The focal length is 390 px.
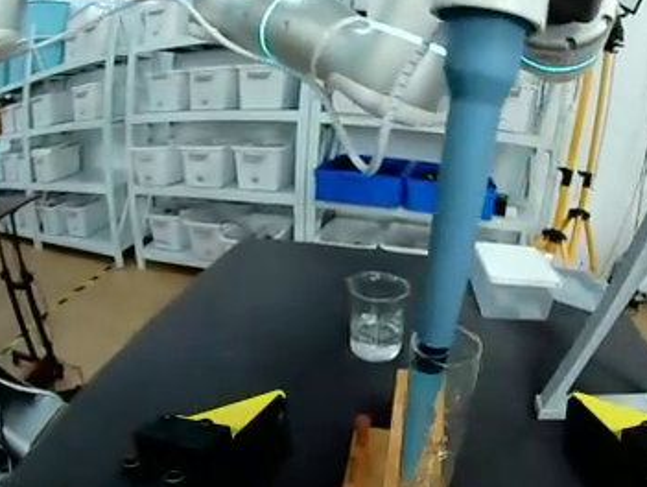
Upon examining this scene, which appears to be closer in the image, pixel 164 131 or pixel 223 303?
pixel 223 303

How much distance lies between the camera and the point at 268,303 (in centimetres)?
53.5

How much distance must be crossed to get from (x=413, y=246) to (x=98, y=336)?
1770mm

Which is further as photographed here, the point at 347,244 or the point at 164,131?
the point at 164,131

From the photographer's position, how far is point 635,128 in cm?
177.1

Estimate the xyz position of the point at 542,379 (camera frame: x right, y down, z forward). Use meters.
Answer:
(0.235, 0.152, 0.360)

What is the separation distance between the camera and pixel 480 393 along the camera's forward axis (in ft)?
1.155

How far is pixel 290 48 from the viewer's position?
408 mm

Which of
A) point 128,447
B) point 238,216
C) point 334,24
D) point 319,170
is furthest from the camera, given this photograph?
point 238,216

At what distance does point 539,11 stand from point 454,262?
0.061 m

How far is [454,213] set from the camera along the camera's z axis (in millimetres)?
83

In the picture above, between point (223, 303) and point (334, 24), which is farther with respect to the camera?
point (223, 303)

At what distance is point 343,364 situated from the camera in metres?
0.412

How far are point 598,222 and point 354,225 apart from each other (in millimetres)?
1563

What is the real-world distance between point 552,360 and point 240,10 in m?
0.613

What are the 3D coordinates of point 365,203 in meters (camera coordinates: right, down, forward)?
(0.195, -0.185, 1.809)

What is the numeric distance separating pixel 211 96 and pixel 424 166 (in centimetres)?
127.4

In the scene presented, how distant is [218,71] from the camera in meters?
1.877

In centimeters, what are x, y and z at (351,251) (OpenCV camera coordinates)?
(5.1, 1.5, 71.4)

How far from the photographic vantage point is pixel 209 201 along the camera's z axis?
2.376 meters

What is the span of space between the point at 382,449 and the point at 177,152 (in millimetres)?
2194

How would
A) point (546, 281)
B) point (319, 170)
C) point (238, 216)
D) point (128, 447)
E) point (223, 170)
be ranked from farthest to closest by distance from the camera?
point (238, 216), point (223, 170), point (319, 170), point (546, 281), point (128, 447)

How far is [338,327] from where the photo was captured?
483 mm
